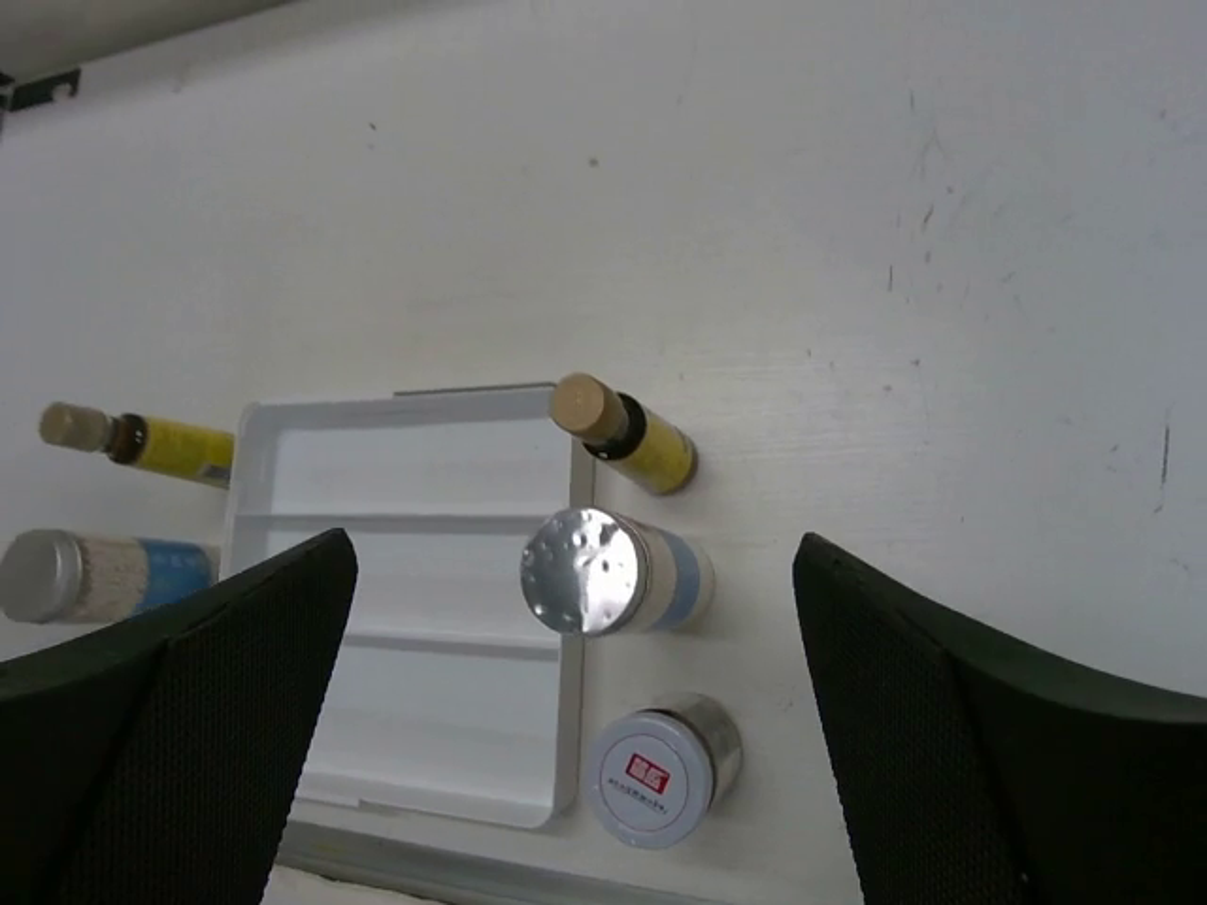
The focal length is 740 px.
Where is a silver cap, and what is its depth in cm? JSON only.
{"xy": [585, 566], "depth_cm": 32.2}
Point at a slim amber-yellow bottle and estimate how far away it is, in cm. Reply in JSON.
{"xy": [153, 444], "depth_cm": 50.9}
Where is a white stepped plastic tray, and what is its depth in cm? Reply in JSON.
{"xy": [455, 696], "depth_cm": 49.2}
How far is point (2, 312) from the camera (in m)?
0.746
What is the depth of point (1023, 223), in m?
0.426
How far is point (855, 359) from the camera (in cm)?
44.6
